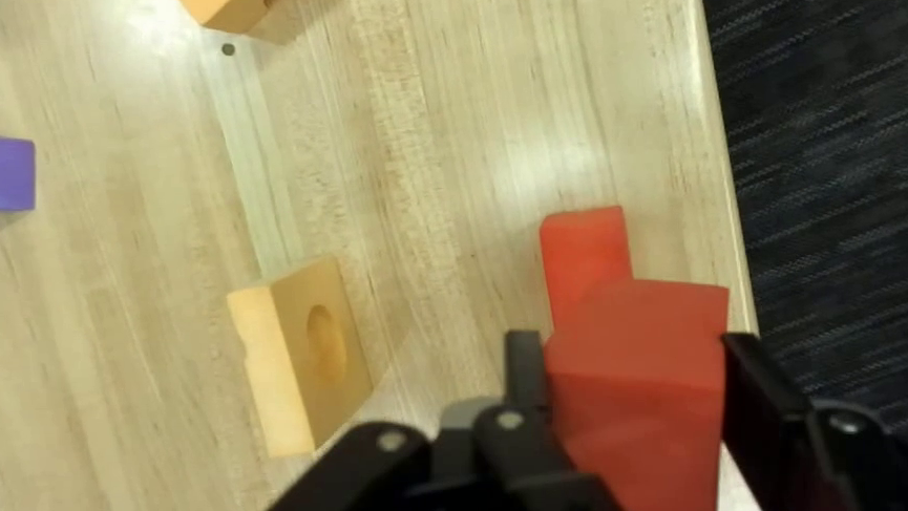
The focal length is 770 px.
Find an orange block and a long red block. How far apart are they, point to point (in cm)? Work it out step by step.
Orange block: at (635, 363), depth ≈ 16.0 cm
Long red block: at (584, 235), depth ≈ 32.5 cm
Gap in the image plane ≈ 4.1 cm
Depth gap = 32.5 - 16.0 = 16.5 cm
Straight-line distance = √(gap in the image plane² + depth gap²) = √(4.1² + 16.5²) = 17.0 cm
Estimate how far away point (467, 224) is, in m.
0.37
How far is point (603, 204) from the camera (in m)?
0.36
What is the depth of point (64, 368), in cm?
43.2
